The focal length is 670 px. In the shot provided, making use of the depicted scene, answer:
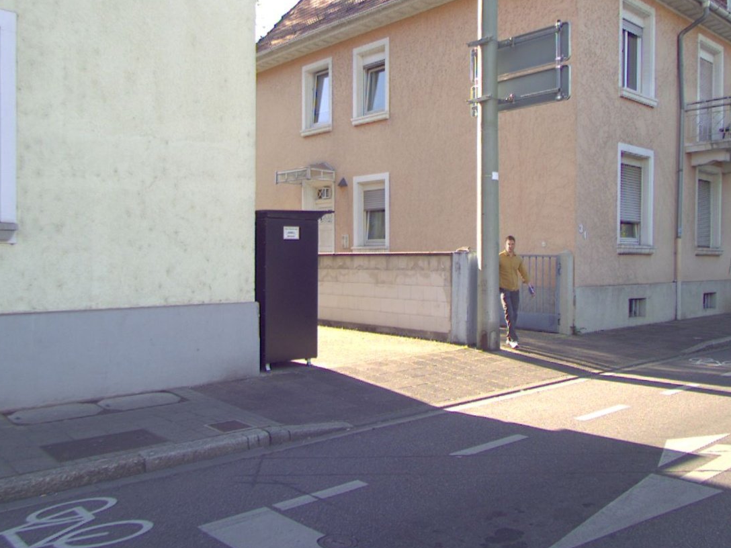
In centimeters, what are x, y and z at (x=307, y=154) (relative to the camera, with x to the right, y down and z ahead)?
(-169, -333, 1921)

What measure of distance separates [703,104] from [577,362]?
1072cm

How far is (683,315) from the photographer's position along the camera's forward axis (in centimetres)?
1650

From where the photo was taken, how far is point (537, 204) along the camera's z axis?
13.9 metres

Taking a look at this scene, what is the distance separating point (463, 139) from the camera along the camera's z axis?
15235 millimetres

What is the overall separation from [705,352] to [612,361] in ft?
7.26

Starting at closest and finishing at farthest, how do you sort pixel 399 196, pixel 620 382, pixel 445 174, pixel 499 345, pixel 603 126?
pixel 620 382, pixel 499 345, pixel 603 126, pixel 445 174, pixel 399 196

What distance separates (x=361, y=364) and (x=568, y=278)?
5947mm

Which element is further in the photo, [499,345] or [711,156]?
[711,156]

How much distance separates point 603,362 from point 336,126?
10.6 metres

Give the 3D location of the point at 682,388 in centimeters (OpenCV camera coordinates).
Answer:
(374, 131, 821)

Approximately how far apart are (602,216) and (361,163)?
6.32 meters

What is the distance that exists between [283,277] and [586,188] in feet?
24.8

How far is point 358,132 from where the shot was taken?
17.6 meters

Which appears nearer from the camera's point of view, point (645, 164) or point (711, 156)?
point (645, 164)

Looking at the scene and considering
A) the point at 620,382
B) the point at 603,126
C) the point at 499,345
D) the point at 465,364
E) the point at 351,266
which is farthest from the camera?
the point at 603,126

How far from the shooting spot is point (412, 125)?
16.3m

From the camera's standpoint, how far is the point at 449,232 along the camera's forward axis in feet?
51.2

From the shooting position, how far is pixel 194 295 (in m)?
7.46

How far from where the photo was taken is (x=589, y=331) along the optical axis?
43.5 feet

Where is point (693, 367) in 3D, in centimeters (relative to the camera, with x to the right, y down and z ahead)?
(466, 127, 989)

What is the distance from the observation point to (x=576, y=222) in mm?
13353

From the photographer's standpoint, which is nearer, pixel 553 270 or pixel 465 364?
pixel 465 364
